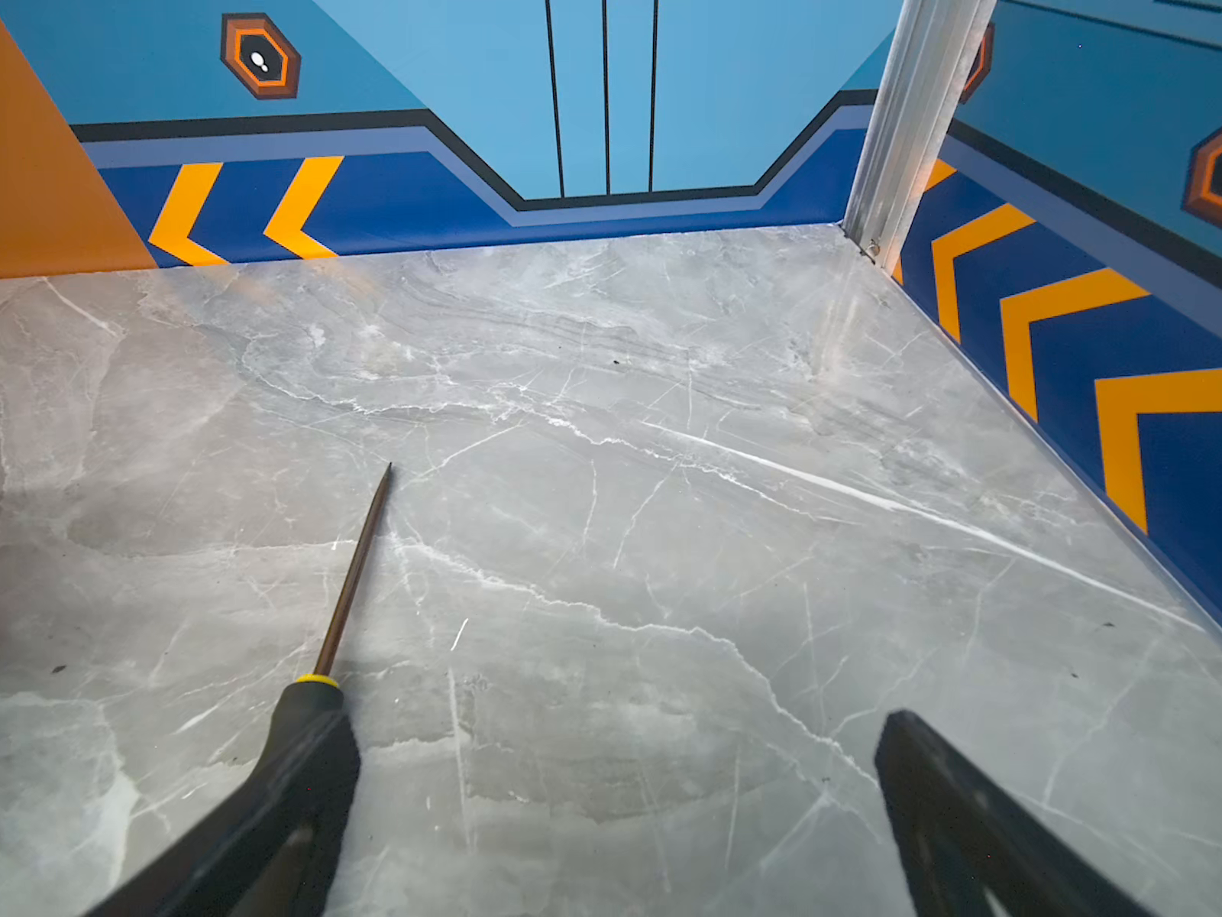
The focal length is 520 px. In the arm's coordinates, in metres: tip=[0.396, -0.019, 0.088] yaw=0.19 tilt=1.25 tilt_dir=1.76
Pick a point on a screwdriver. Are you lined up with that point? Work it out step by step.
Screwdriver: pixel (253, 864)
Spot straight below the gripper: (625, 834)
Error right in the picture ≈ -0.049 m
Error up in the picture ≈ -0.019 m
Picture right, in the arm's axes = (cos(yaw), sin(yaw)) = (cos(0.19), sin(0.19)) = (0.982, 0.189)
Picture up, in the arm's axes = (-sin(yaw), cos(yaw)) = (-0.189, 0.982)
Move = error right × picture right + error up × picture up = -0.049 × (0.982, 0.189) + (-0.019) × (-0.189, 0.982) = (-0.045, -0.028) m
Goal = tip + move = (0.396, -0.019) + (-0.045, -0.028) = (0.351, -0.047) m
Distance to move = √((-0.045)² + (-0.028)²) = 0.053 m
Lined up (within 0.02 m)? 0.053 ≥ 0.02, so no
